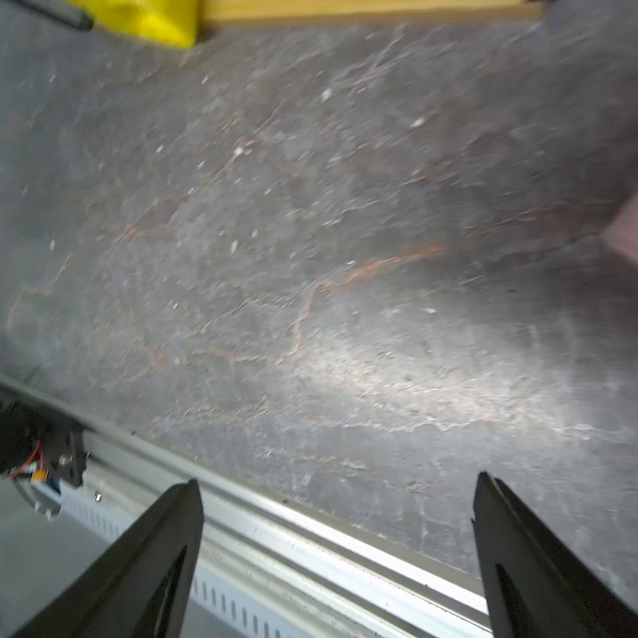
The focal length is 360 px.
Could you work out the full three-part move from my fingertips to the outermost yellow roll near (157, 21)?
left 103 millimeters, up 135 millimeters and forward 190 millimeters

